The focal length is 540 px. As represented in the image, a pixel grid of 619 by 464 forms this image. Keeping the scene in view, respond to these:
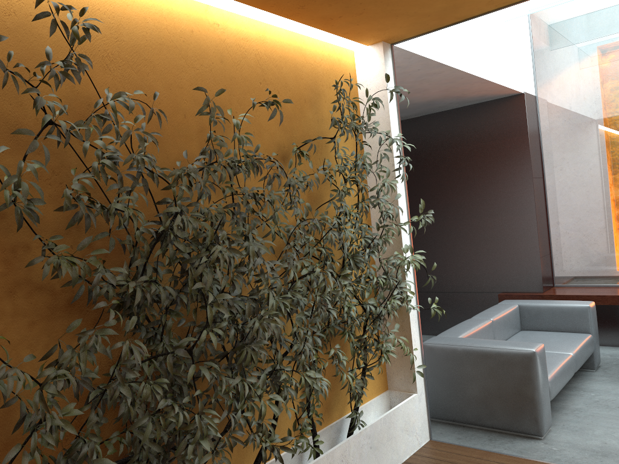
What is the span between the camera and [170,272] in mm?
2374

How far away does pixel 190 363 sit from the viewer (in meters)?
2.48

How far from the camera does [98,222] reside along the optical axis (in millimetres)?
2377

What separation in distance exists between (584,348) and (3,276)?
4708 mm

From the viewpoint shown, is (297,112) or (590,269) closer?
(297,112)

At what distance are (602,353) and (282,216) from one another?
4396mm

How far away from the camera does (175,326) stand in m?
2.65

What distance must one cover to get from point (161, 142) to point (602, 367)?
4.88 metres

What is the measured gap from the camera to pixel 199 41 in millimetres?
2897

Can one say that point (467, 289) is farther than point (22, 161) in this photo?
Yes

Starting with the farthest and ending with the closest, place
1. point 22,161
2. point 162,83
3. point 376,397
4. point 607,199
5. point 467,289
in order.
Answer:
point 467,289 > point 607,199 > point 376,397 > point 162,83 > point 22,161

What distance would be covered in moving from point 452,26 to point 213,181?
326cm

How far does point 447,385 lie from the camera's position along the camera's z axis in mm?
4283

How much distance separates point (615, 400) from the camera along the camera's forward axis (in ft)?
14.7

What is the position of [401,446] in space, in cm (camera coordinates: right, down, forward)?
(64, 150, 373)

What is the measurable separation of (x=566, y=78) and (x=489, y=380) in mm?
4226

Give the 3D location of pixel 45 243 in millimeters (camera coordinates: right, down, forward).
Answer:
(-1027, 46, 2082)

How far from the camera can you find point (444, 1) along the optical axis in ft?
10.7

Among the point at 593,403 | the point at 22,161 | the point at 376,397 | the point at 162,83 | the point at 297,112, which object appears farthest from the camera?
the point at 593,403

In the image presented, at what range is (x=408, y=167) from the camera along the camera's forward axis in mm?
7399

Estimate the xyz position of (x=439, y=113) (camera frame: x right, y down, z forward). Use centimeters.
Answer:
(171, -156, 705)

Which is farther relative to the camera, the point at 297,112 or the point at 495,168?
the point at 495,168

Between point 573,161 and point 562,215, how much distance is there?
67 centimetres
